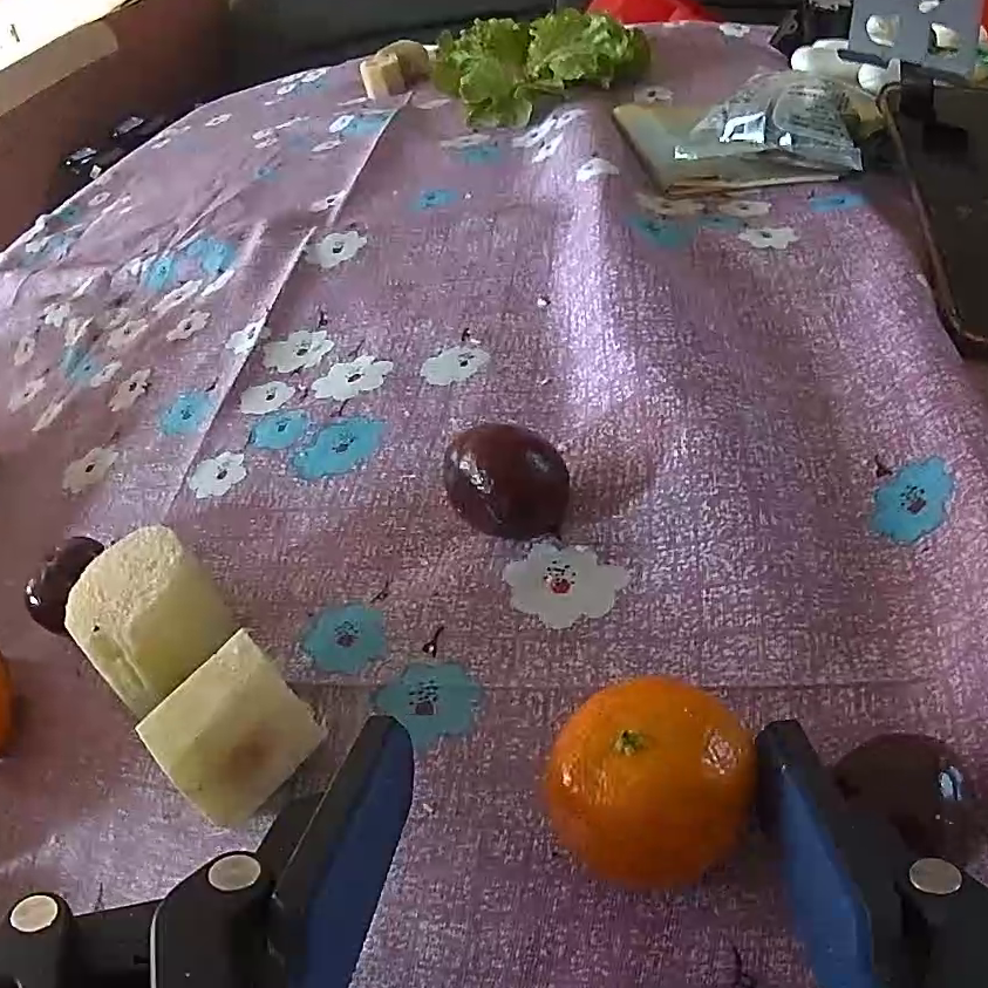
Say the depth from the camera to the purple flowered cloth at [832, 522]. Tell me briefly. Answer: I'd say 15.7cm.
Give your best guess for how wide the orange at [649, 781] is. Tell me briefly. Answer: Looks like 3.3cm.
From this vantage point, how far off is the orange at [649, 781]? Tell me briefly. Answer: That's 10.3cm.
